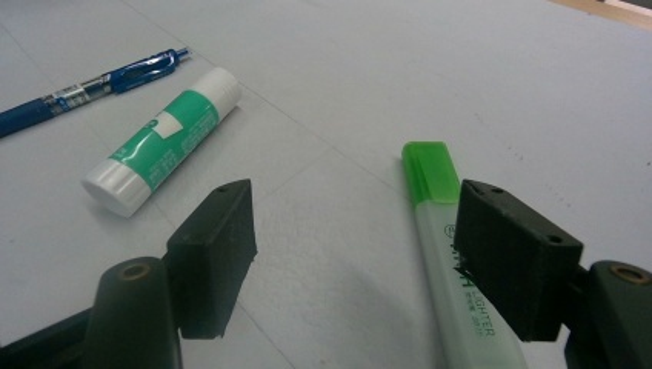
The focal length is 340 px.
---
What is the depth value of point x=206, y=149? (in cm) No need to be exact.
19 cm
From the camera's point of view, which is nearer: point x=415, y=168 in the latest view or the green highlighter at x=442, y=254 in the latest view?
the green highlighter at x=442, y=254 in the latest view
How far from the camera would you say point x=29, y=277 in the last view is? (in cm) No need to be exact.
14 cm
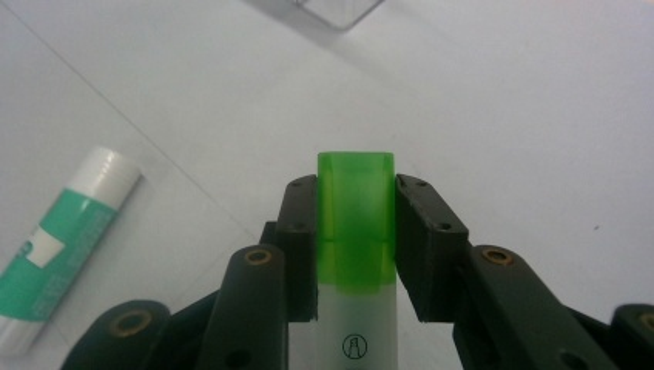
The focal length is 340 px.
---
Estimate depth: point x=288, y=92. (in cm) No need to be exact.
21 cm
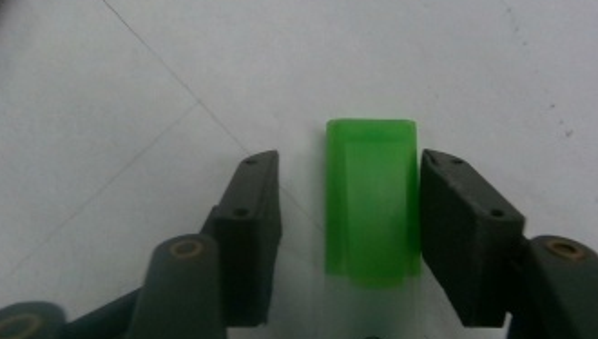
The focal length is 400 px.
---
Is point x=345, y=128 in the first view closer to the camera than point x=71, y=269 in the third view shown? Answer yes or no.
no
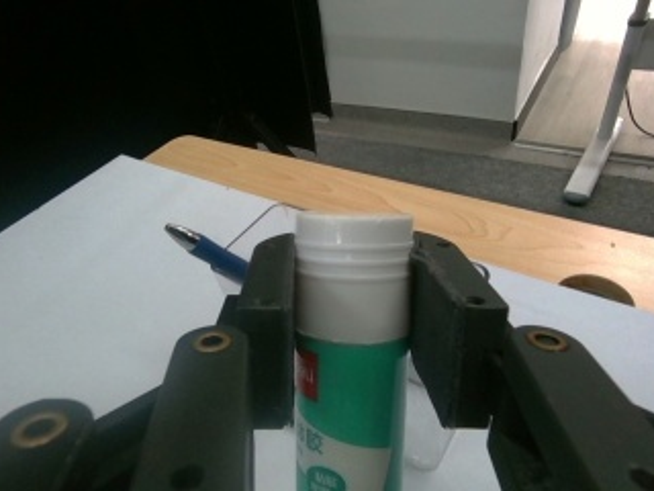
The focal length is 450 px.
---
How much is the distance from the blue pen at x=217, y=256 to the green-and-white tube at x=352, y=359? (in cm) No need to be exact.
15 cm
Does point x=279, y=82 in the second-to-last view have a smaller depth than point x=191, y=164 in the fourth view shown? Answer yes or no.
yes
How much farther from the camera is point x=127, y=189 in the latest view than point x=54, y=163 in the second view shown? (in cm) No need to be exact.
31 cm
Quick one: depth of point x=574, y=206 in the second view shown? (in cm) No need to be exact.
18 cm
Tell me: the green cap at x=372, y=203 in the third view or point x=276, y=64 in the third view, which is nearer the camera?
the green cap at x=372, y=203 in the third view
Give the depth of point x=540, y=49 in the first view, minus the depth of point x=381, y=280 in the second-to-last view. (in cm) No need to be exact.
17 cm
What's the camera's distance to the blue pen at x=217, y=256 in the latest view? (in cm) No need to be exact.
22 cm
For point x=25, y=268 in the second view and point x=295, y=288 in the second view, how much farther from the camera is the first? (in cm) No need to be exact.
7 cm
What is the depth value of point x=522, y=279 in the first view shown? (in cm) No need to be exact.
7 cm
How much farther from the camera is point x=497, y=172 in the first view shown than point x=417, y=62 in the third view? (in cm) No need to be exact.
7 cm
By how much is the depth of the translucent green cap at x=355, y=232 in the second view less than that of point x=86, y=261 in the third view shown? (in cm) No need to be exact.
2 cm
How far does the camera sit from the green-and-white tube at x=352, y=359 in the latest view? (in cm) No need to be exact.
9 cm
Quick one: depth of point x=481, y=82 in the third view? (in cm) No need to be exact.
12 cm
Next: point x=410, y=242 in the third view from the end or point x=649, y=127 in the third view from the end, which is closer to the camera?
point x=410, y=242 in the third view from the end
